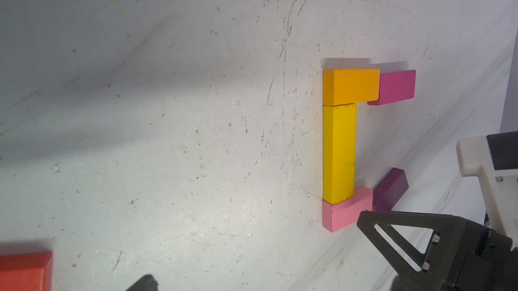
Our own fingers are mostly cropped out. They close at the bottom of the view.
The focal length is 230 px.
### How should I move, left or right, to get my gripper in line with the orange block at 7,281?
Left

### How should I move, left or right, to get my gripper in line with the purple block at 392,187?
Right

### How should I move, left or right, to get my gripper in line with the pink block at 341,214?
Right

### How should I move, left or right, to get my gripper in line with the long yellow block at 341,114?
Right

### Along the gripper frame's vertical axis, how far is the long yellow block at 341,114 from where the gripper points?
Up by 2.3 centimetres

### The purple block at 392,187 — how far ahead of the fingertips along the approach axis?
17.0 centimetres

